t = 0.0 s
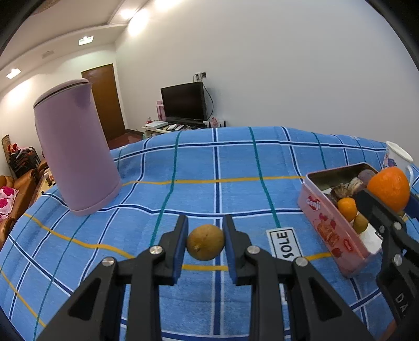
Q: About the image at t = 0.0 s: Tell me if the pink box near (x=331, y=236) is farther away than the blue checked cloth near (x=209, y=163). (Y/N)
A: N
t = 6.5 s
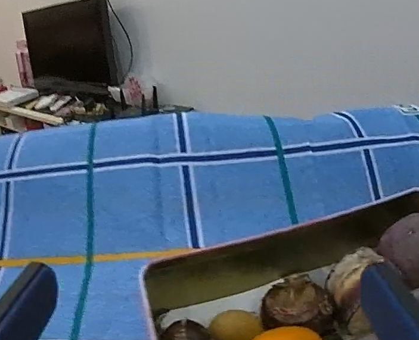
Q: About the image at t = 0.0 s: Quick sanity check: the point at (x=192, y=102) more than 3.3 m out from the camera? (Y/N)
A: N
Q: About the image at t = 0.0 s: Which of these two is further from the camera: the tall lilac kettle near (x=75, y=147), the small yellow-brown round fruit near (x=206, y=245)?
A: the tall lilac kettle
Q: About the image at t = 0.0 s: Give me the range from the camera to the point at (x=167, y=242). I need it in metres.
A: roughly 0.084 m
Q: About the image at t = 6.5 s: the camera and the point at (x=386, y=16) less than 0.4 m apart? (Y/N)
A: N
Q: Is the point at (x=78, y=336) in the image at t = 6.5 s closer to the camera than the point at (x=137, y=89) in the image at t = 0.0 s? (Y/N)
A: Y
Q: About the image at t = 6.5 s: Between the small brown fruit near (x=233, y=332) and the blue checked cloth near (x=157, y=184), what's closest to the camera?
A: the small brown fruit
